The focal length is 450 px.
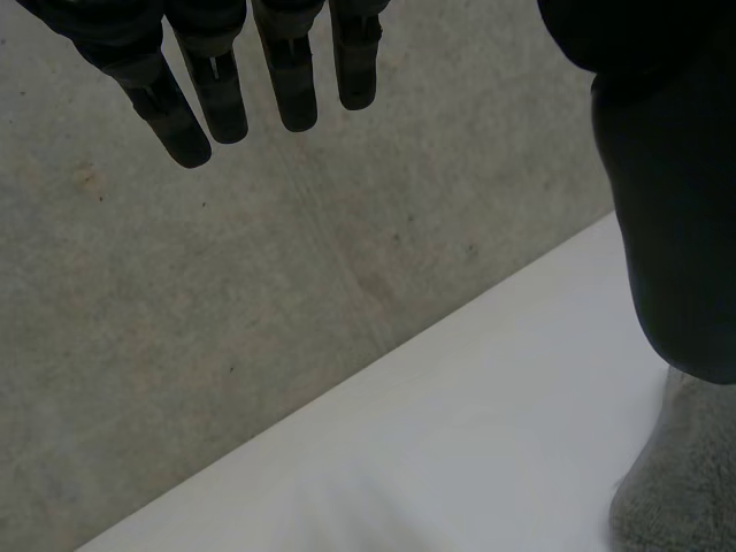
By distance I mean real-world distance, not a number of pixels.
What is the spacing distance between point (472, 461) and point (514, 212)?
0.534 meters

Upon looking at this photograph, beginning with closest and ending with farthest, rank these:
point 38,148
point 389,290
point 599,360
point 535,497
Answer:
point 535,497 < point 599,360 < point 38,148 < point 389,290

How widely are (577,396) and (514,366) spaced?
0.100 meters

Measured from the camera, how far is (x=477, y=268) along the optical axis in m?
0.762

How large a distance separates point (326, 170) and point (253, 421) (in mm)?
376

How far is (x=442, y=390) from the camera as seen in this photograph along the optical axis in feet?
1.620

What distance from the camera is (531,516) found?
278 mm

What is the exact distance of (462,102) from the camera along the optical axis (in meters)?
0.750

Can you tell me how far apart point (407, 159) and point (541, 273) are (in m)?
0.277

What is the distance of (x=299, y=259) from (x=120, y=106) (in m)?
0.302

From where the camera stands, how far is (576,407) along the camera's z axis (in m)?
0.358

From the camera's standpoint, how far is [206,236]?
61.0cm

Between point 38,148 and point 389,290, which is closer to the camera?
point 38,148

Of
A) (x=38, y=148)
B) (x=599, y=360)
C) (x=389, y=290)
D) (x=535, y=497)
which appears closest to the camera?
(x=535, y=497)

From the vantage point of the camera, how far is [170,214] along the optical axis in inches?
23.41

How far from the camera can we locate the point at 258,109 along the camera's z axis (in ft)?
2.070

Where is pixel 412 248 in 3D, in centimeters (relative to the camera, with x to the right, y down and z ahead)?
(6.9, -4.9, 71.9)

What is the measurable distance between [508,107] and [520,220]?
0.647 feet

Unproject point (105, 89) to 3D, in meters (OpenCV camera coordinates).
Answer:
(-0.334, -0.241, 0.566)

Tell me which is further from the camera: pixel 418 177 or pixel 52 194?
pixel 418 177

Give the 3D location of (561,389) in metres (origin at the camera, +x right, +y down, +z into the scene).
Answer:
(0.168, 0.096, 0.392)

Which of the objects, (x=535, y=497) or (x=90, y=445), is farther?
(x=90, y=445)

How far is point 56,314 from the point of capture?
550 millimetres
